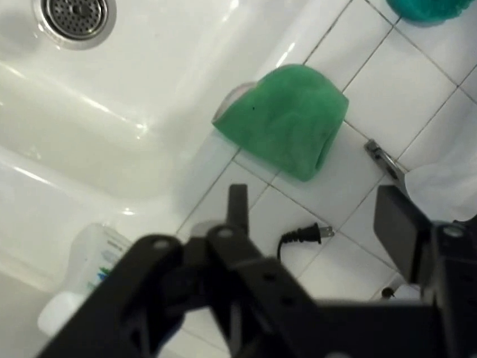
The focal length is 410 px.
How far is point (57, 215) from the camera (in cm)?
45.7
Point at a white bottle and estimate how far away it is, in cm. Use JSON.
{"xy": [100, 246], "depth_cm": 42.9}
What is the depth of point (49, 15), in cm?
58.3
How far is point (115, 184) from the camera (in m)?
0.465
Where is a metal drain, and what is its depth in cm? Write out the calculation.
Location: (75, 6)
Endpoints: (35, 11), (114, 2)
Apparent span = sqrt((114 - 35)**2 + (11 - 2)**2) = 80 px
True span ~ 10.9 cm
Depth = focal length * true span / apparent span = 410 * 10.9 / 80 = 55.9 cm
